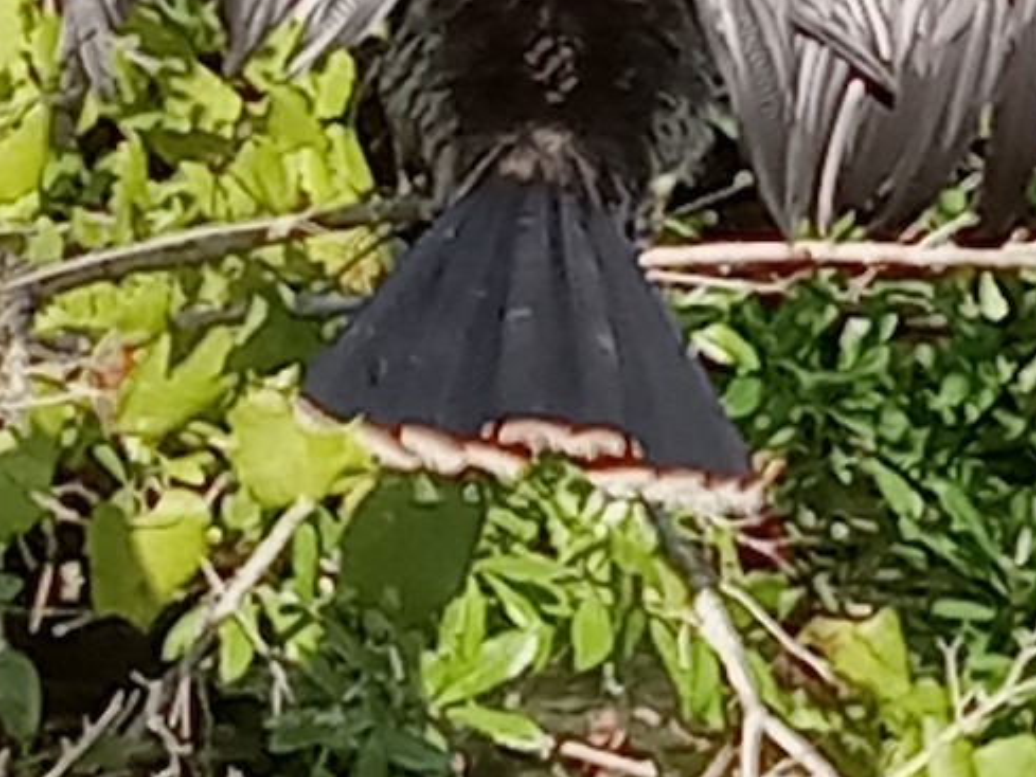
> How far is the green leaf at [412, 547] from me, looking through this camera? Use a full sentence.
Seen from the camera, the green leaf at [412, 547] lies at a depth of 2.62 m.
> How wide does the hand have to open to take the green leaf at [412, 547]? Use a full sentence.
A gripper closing on the green leaf at [412, 547] needs an opening of about 0.07 m.
